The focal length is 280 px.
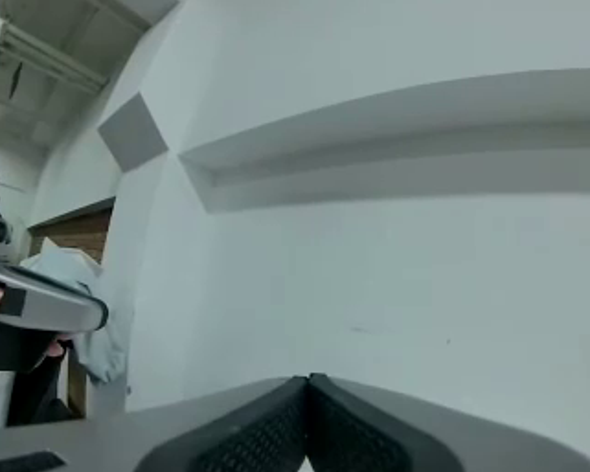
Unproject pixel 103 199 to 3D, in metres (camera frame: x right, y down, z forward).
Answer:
(-0.988, -0.190, 1.291)

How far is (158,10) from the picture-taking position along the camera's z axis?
93.7 centimetres

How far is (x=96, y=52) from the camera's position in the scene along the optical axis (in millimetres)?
2208

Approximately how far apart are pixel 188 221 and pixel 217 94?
0.40m

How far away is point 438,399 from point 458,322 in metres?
0.15

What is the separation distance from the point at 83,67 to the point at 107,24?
1.665 feet

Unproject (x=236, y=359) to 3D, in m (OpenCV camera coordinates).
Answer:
(-0.164, 0.336, 0.717)

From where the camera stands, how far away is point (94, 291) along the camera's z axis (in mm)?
487

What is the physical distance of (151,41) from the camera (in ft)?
2.85

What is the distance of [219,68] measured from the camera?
831 mm

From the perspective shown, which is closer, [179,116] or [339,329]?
[339,329]

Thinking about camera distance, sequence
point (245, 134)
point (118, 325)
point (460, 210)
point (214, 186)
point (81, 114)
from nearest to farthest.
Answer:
point (460, 210) < point (245, 134) < point (118, 325) < point (214, 186) < point (81, 114)

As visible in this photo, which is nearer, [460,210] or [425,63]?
[425,63]

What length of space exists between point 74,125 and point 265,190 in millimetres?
3375

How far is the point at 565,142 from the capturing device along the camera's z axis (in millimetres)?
381

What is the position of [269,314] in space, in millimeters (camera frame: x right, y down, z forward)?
(-67, 200, 688)

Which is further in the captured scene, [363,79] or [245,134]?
[245,134]

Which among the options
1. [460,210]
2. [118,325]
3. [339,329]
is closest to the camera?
[460,210]

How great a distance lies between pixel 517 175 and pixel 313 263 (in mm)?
474

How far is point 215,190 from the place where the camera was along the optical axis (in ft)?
3.04

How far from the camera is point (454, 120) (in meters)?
0.49

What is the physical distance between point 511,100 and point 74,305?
65.3cm

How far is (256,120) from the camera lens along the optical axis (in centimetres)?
64.4
